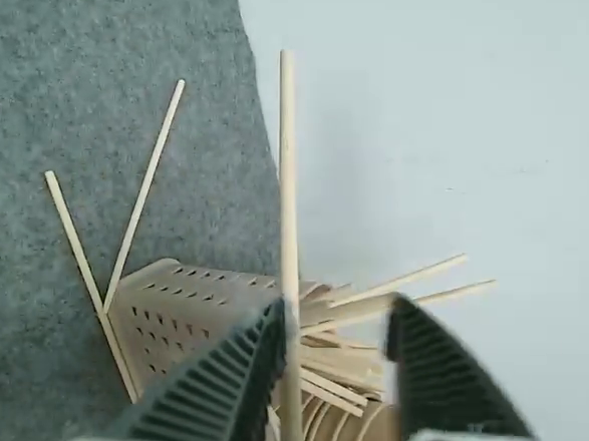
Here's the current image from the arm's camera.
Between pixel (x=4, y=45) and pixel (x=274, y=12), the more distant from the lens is pixel (x=274, y=12).
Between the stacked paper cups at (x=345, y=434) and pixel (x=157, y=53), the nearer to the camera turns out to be the stacked paper cups at (x=345, y=434).
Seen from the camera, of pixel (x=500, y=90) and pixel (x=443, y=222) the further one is pixel (x=443, y=222).
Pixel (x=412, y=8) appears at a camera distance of 0.36 m.
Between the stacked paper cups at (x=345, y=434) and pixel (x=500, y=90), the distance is 0.27 m.
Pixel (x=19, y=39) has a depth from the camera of 0.29 m.
